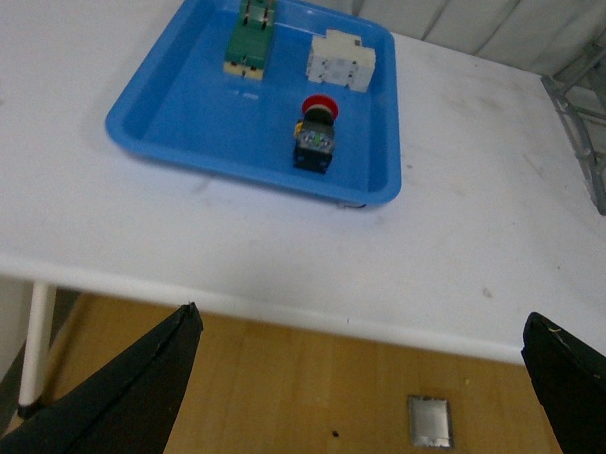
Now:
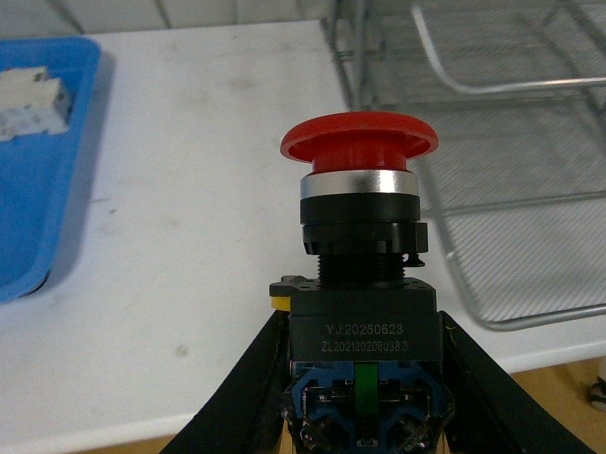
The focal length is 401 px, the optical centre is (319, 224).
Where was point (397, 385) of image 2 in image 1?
moved
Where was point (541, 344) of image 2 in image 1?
hidden
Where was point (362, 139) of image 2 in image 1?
moved
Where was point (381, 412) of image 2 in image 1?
moved
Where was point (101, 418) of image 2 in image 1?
[191, 278]
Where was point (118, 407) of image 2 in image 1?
[208, 275]
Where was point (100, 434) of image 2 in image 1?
[188, 291]
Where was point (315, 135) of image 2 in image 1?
moved
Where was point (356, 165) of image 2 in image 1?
moved
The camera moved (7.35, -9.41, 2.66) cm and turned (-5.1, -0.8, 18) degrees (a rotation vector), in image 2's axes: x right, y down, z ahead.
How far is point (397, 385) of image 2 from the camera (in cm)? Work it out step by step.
Same point in image 1: it moved, so can't triangulate
Depth by eye ~ 7.7 cm
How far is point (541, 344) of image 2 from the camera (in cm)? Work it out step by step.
Same point in image 1: hidden, so can't triangulate
Depth by eye ~ 31.1 cm
